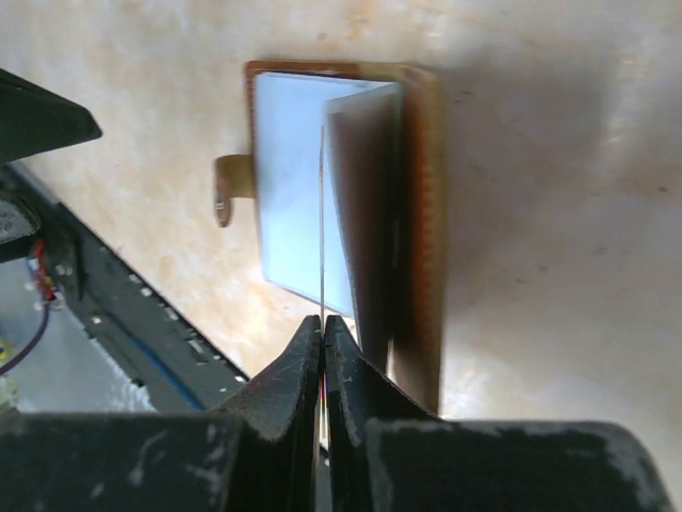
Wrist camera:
Out of the spot at column 289, row 304 and the spot at column 521, row 171, which one is the farther away?

The spot at column 289, row 304

What's the depth to the spot at column 563, row 96? Measure in cm.

13 centimetres

Find the depth of the spot at column 360, row 256. Measure in cm.

13 centimetres

